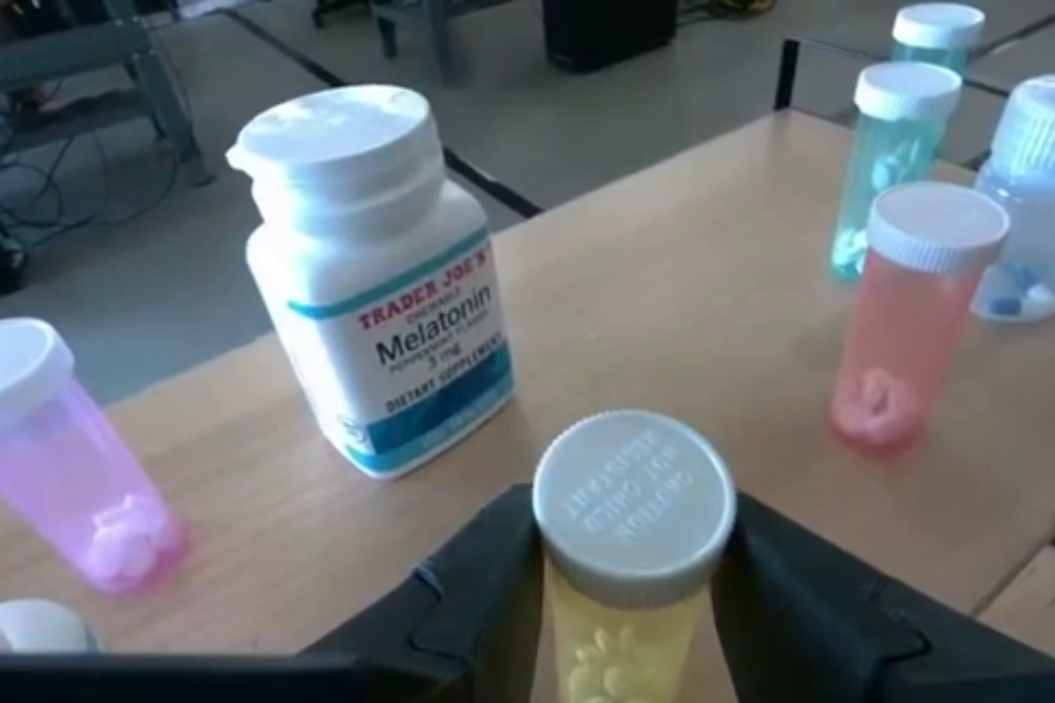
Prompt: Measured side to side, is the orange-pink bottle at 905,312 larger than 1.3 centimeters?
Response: Yes.

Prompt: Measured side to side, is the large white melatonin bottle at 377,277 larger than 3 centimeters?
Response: Yes.

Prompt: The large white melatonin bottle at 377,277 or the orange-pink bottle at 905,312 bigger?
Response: large white melatonin bottle

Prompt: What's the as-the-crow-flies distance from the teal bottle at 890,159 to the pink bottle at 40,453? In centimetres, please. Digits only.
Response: 22.2

